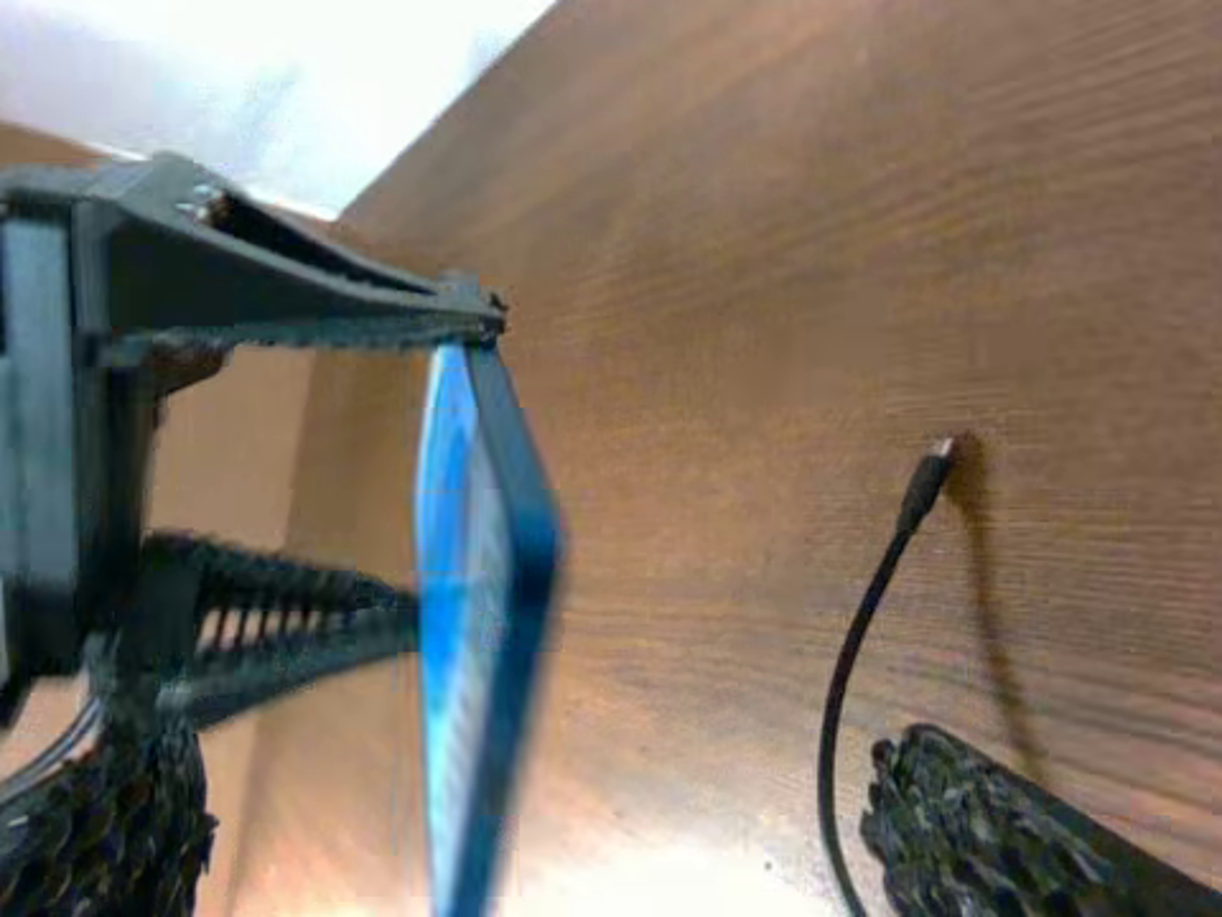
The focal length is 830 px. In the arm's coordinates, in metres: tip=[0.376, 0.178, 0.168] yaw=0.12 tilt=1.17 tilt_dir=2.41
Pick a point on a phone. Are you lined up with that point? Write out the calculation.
Phone: at (484, 612)
Going straight down, the gripper lands at: (1214, 754)
Gap right in the picture ≈ -0.014 m
Gap up in the picture ≈ 0.019 m
Picture right, in the arm's axes = (cos(yaw), sin(yaw)) = (cos(0.12), sin(0.12)) = (0.993, 0.120)
Picture up, in the arm's axes = (-sin(yaw), cos(yaw)) = (-0.120, 0.993)
Move = gap right * picture right + gap up * picture up = -0.014 * (0.993, 0.120) + 0.019 * (-0.120, 0.993) = (-0.016, 0.017) m
New position = tip + move = (0.376, 0.178) + (-0.016, 0.017) = (0.360, 0.195) m
Distance to move = sqrt((-0.016)^2 + 0.017^2) = 0.023 m
Lined up (within 0.02 m)? 0.023 >= 0.02, so no
